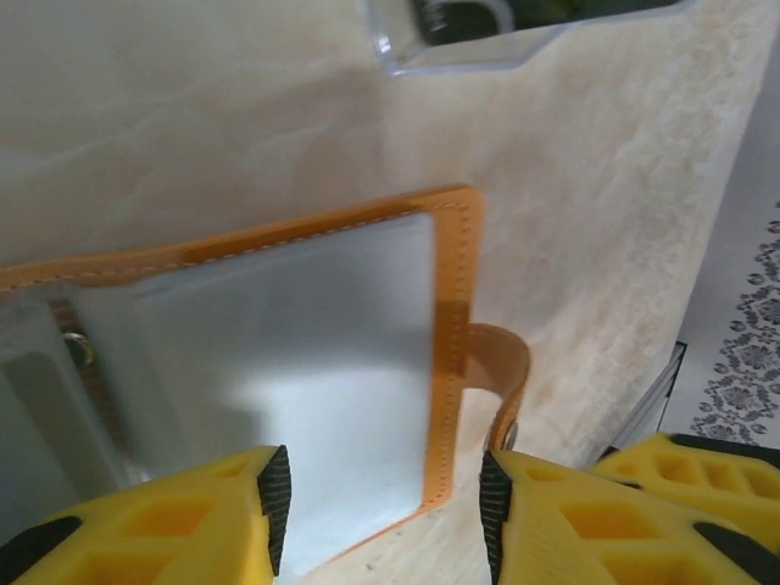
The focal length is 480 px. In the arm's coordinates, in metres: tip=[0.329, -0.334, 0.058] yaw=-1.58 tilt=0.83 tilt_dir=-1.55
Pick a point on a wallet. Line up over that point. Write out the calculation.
Wallet: pixel (318, 335)
Spot straight below the gripper: (291, 406)
Error right in the picture ≈ 0.009 m
Error up in the picture ≈ 0.015 m
Picture right, in the arm's axes = (cos(yaw), sin(yaw)) = (cos(-1.58), sin(-1.58)) = (-0.009, -1.000)
Picture up, in the arm's axes = (-sin(yaw), cos(yaw)) = (1.000, -0.009)
Move = error right × picture right + error up × picture up = 0.009 × (-0.009, -1.000) + 0.015 × (1.000, -0.009) = (0.015, -0.009) m
Goal = tip + move = (0.329, -0.334) + (0.015, -0.009) = (0.344, -0.343) m
Distance to move = √(0.015² + (-0.009)²) = 0.017 m
Already lined up (within 0.02 m)? 0.017 < 0.02, so yes
